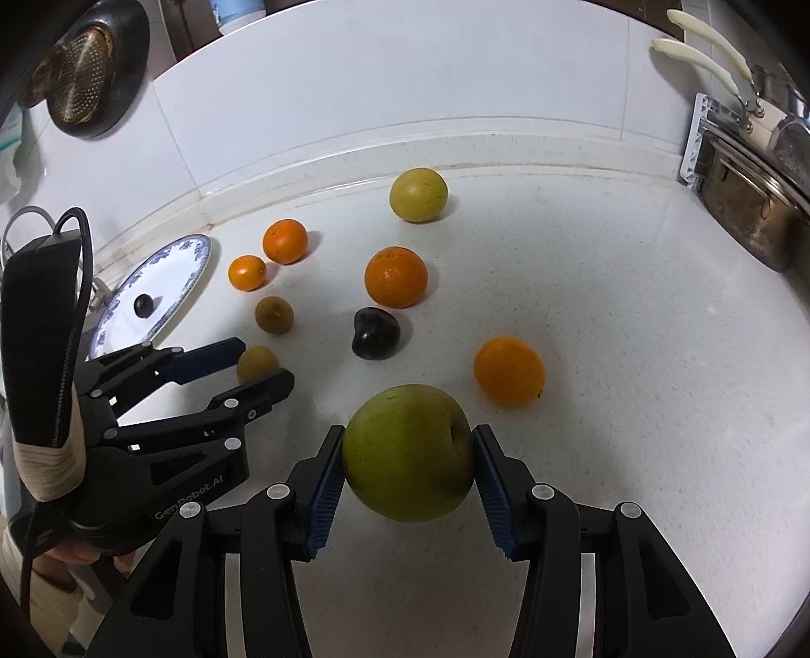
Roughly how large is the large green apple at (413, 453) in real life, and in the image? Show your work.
Real size ~ 4.5 cm
Edge pixels: (341, 453), (474, 453)
Size in the image = 474 - 341 = 133 px
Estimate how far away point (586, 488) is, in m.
0.124
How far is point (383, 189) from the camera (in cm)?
31.5
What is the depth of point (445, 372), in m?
0.174
